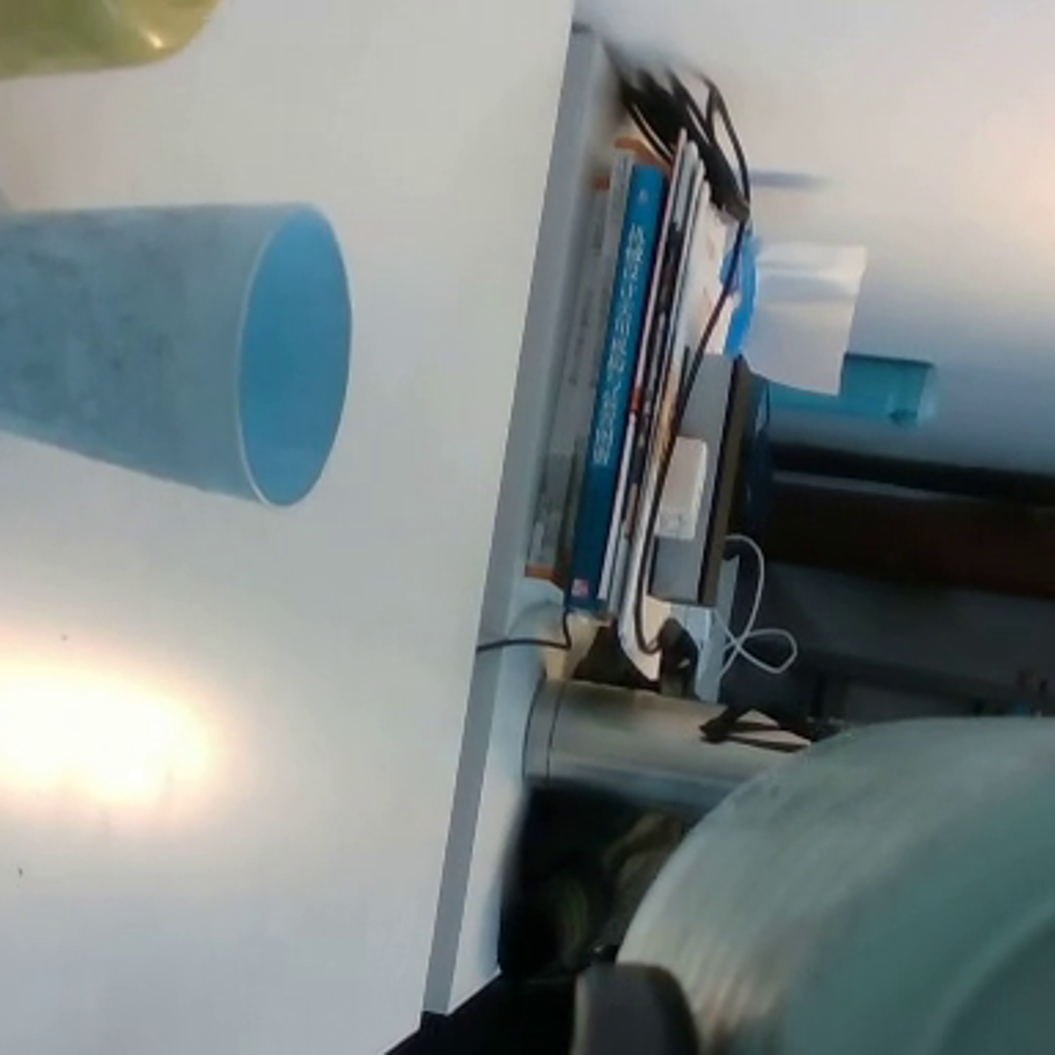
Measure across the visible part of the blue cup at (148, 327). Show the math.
Actual span ≈ 6.5 cm
Edges: (144, 469), (153, 209)
Span in the image = √((153 − 144)² + (469 − 209)²) = 260 px
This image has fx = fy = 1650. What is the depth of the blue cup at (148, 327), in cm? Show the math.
Distance = focal length × actual span / span in the image = 1650 × 6.5 / 260 = 41.2 cm
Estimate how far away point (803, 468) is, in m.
2.709
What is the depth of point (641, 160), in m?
1.070
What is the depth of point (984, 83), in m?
1.023
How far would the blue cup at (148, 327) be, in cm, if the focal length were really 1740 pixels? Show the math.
Distance = focal length × actual span / span in the image = 1740 × 6.5 / 260 = 43.5 cm
